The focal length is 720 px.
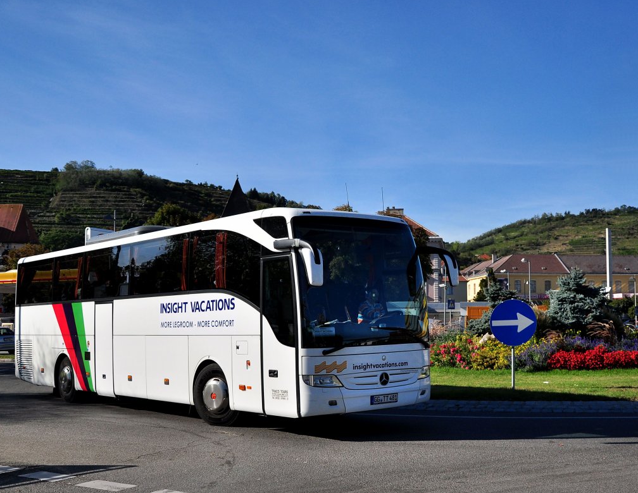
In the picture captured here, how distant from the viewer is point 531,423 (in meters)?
11.3

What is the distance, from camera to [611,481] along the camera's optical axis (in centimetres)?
708

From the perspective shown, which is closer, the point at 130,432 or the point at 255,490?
the point at 255,490

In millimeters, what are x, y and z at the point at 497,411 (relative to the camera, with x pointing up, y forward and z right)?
(-2927, 12824, 3162)

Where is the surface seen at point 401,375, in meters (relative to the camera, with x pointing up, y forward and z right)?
(-1.90, 10.61, 1.21)

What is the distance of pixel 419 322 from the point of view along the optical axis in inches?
431

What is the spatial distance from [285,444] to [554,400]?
20.7 feet

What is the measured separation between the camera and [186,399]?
1218cm

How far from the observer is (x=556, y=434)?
33.1 feet

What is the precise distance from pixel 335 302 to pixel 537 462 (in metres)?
3.39

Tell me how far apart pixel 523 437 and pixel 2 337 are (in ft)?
107

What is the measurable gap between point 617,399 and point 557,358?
5.61m

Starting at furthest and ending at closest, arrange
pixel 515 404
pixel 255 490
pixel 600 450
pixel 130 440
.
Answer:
pixel 515 404, pixel 130 440, pixel 600 450, pixel 255 490

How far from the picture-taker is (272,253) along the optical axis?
34.3ft

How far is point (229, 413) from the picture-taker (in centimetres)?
1130

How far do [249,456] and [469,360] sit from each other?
1290 cm

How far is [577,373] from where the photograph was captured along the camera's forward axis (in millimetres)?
18449

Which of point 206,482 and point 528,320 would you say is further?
point 528,320

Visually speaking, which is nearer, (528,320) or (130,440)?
(130,440)

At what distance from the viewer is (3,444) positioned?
401 inches

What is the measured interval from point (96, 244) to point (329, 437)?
7501mm

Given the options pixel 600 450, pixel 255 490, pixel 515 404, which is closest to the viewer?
pixel 255 490

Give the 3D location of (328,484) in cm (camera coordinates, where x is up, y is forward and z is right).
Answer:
(-238, 723, 9)
